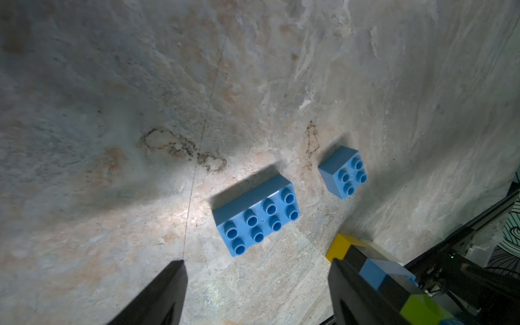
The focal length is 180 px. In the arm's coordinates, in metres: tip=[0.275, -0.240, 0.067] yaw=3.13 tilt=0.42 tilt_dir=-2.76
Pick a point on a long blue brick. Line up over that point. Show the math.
Long blue brick: at (256, 215)
Going straight down, the gripper lands at: (236, 225)
Error right in the picture ≈ 0.014 m
Error up in the picture ≈ 0.005 m
Picture right, in the arm's axes = (cos(yaw), sin(yaw)) = (cos(3.13), sin(3.13)) = (-1.000, 0.012)
Picture up, in the arm's axes = (-sin(yaw), cos(yaw)) = (-0.012, -1.000)
Move = error right × picture right + error up × picture up = 0.014 × (-1.000, 0.012) + 0.005 × (-0.012, -1.000) = (-0.014, -0.005) m
New position = tip + move = (0.275, -0.240) + (-0.014, -0.005) = (0.261, -0.245) m
Distance to move = √((-0.014)² + (-0.005)²) = 0.015 m
Lined up already (within 0.02 m)? 0.015 < 0.02, so yes
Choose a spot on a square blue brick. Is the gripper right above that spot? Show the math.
Square blue brick: at (343, 171)
Going straight down, the gripper lands at: (236, 225)
Error right in the picture ≈ 0.094 m
Error up in the picture ≈ 0.026 m
Picture right, in the arm's axes = (cos(yaw), sin(yaw)) = (cos(3.13), sin(3.13)) = (-1.000, 0.012)
Picture up, in the arm's axes = (-sin(yaw), cos(yaw)) = (-0.012, -1.000)
Move = error right × picture right + error up × picture up = 0.094 × (-1.000, 0.012) + 0.026 × (-0.012, -1.000) = (-0.094, -0.025) m
New position = tip + move = (0.275, -0.240) + (-0.094, -0.025) = (0.181, -0.265) m
Distance to move = √((-0.094)² + (-0.025)²) = 0.097 m
Lined up (within 0.02 m)? 0.097 ≥ 0.02, so no
